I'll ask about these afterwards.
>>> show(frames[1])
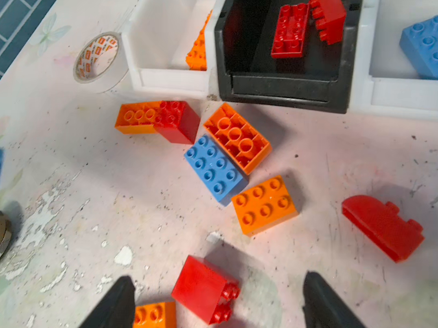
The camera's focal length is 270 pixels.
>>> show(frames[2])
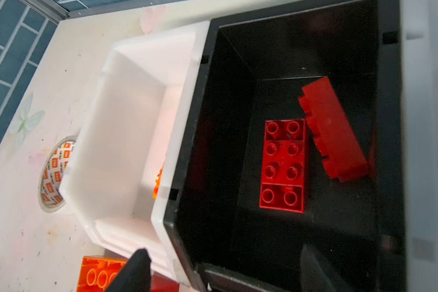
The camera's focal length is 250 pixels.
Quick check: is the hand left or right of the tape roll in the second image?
Right.
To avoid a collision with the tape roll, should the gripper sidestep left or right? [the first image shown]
Right.
